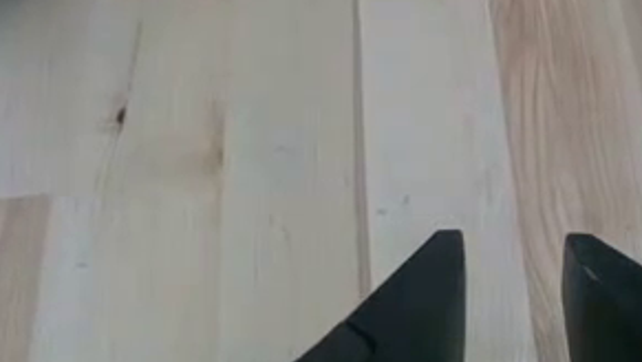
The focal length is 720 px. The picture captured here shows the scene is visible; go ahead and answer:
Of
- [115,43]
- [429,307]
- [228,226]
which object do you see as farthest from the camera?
[115,43]

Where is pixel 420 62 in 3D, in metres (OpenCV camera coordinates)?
(0.032, -0.038, 0.225)

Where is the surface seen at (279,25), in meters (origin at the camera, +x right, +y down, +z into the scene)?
(-0.013, -0.051, 0.240)

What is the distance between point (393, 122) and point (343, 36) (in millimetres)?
36

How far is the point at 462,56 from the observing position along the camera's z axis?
223mm

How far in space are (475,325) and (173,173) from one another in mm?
101

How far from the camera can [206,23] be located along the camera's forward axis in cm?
24.6

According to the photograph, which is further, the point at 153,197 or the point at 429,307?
the point at 153,197

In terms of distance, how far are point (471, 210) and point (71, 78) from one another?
0.136m

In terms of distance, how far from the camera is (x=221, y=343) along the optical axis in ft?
0.666

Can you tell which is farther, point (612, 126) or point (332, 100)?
point (332, 100)

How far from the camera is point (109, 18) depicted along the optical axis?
0.254 meters

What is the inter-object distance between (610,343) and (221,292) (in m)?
0.142

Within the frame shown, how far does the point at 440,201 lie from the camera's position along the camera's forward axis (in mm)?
206

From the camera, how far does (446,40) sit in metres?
0.226

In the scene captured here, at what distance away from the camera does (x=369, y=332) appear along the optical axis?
7.4cm

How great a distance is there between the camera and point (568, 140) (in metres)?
0.205

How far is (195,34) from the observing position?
0.245 meters

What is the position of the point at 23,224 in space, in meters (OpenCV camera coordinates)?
(-0.085, 0.012, 0.229)

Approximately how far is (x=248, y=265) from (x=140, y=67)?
0.259 feet

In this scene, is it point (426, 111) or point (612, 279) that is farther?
point (426, 111)

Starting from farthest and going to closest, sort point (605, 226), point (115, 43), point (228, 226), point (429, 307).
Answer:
1. point (115, 43)
2. point (228, 226)
3. point (605, 226)
4. point (429, 307)

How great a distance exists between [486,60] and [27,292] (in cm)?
14.9
